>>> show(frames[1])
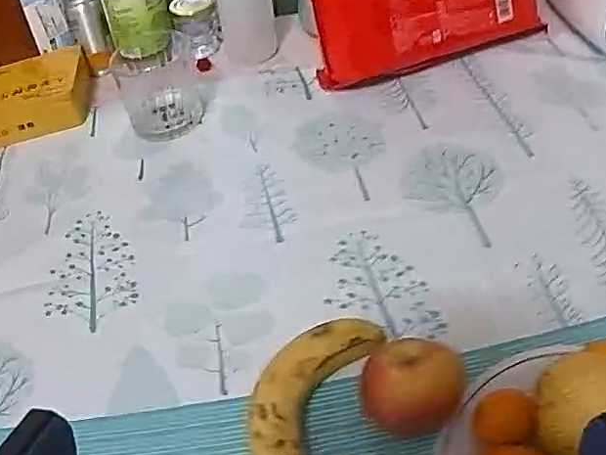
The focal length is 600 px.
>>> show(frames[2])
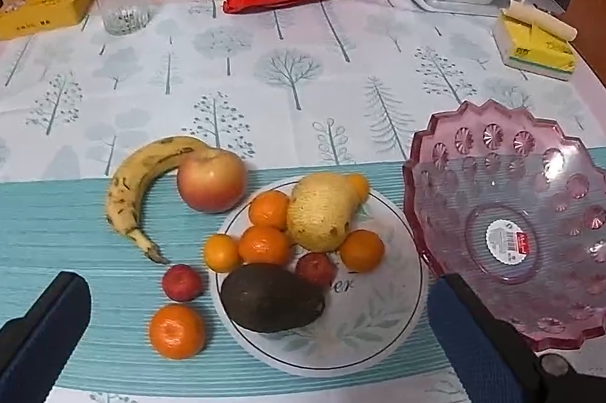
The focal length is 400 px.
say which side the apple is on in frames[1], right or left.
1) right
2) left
1
